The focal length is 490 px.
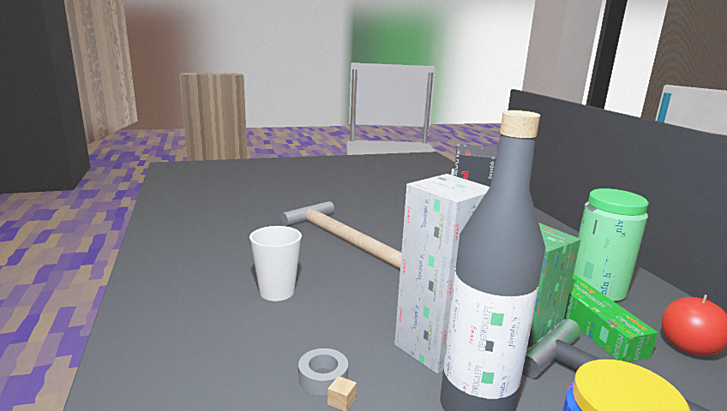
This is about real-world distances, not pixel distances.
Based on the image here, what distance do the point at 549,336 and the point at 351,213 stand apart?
50.7 cm

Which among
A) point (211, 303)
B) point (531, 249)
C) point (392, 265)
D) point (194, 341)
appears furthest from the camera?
point (392, 265)

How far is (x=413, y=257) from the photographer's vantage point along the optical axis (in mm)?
538

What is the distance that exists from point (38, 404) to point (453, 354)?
54.86 inches

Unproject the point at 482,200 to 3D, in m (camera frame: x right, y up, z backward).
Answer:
(0.105, 0.004, -0.432)

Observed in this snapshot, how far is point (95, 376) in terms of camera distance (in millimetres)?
521

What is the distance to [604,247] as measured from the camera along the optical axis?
0.681m

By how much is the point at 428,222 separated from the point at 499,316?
0.126 metres

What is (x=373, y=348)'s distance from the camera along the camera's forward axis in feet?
1.925

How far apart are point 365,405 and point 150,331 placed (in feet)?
0.941

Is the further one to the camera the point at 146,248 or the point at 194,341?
the point at 146,248

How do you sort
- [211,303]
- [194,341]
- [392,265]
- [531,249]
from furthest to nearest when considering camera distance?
[392,265] > [211,303] > [194,341] > [531,249]

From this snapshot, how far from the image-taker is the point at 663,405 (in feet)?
1.165

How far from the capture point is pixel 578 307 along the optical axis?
641mm

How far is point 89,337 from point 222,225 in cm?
35.9

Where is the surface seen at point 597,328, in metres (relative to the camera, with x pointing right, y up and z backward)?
(0.293, -0.154, -0.609)

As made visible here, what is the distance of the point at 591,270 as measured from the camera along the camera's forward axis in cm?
70.0

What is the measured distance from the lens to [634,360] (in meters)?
0.583

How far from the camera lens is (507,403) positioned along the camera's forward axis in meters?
0.466

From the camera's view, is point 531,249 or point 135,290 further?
point 135,290

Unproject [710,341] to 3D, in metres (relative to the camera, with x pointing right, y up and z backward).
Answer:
(0.403, -0.158, -0.566)

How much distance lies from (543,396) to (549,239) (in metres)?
0.179
